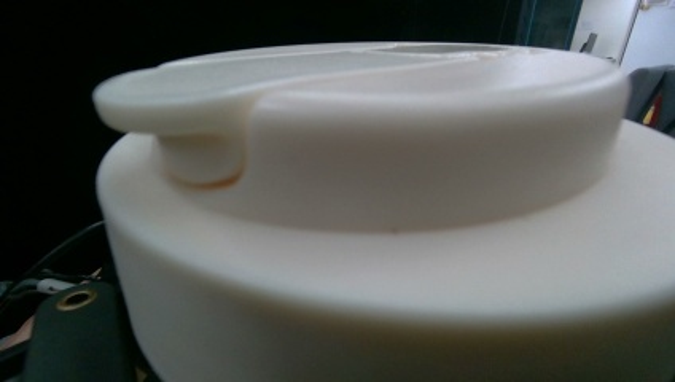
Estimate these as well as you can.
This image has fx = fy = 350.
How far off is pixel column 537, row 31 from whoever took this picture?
It's about 138.0 centimetres away.
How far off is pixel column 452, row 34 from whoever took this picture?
It's about 131.6 centimetres away.
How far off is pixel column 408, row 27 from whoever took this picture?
It's about 139.9 centimetres away.
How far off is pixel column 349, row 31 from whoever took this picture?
It's about 122.3 centimetres away.
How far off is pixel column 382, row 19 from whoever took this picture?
It's about 131.5 centimetres away.
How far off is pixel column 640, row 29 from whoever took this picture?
It's about 370.8 centimetres away.
